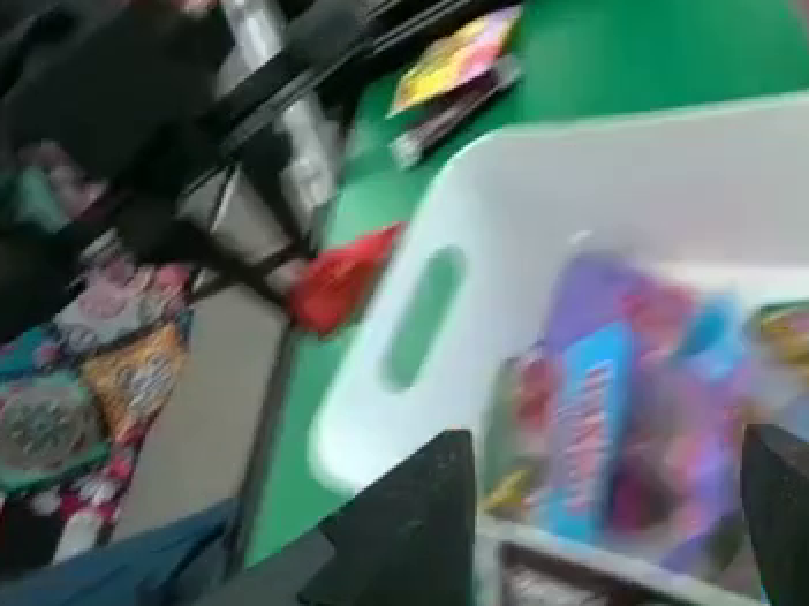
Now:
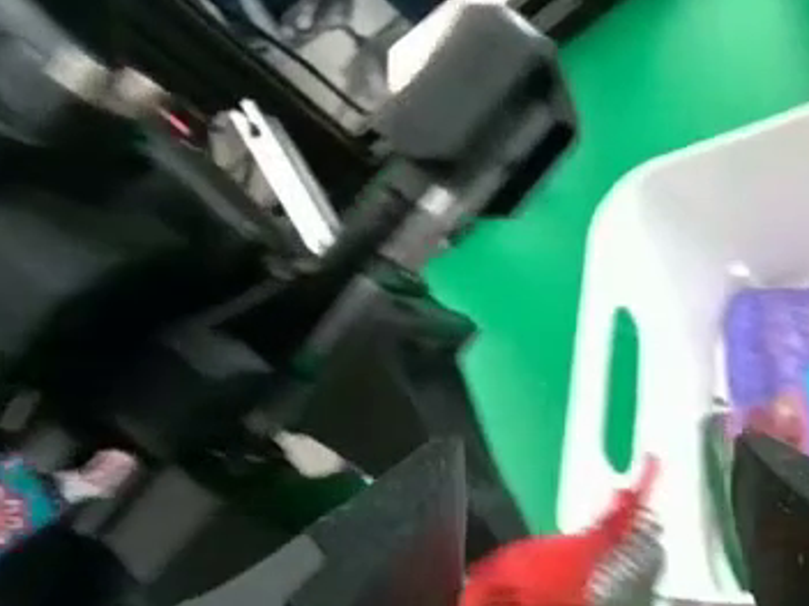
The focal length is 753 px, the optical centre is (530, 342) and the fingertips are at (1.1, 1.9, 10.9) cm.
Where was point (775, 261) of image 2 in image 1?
[612, 241]
